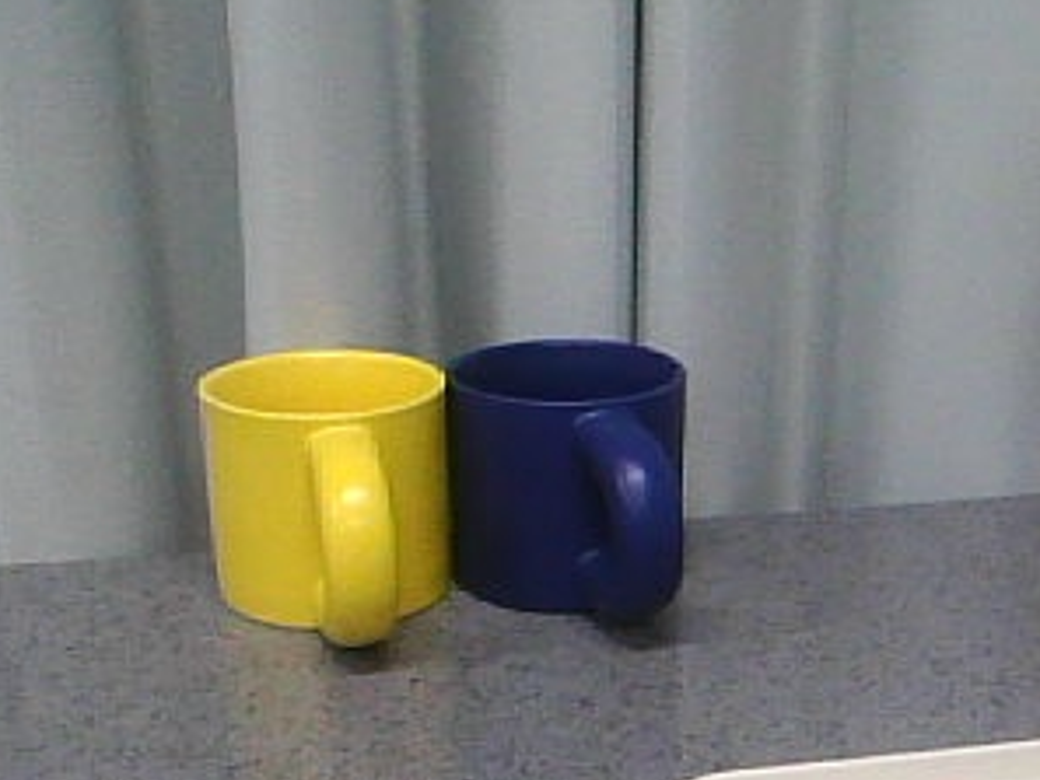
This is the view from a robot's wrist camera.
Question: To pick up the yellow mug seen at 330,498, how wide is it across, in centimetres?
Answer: 8.3 cm

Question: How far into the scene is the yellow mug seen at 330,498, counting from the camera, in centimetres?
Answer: 56.5 cm

